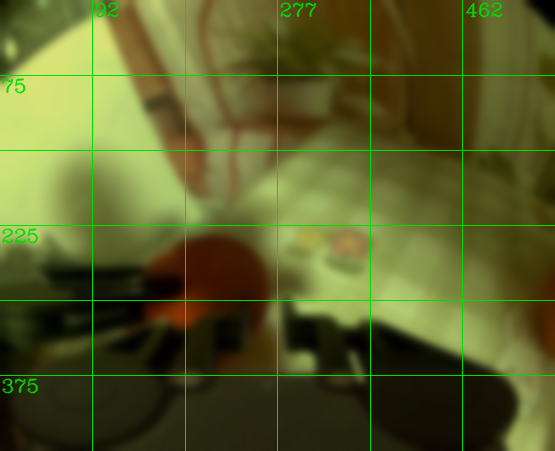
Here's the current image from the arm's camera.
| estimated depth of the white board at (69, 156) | 73.2 cm |
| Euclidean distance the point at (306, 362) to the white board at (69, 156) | 103.5 cm |
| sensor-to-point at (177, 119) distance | 64.3 cm |
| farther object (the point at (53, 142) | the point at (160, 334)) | The point at (53, 142) |
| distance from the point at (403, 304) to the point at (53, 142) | 109.9 cm |
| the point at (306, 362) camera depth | 17.6 cm |
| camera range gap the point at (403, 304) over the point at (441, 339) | 2.9 cm |
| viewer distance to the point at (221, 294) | 18.7 cm |
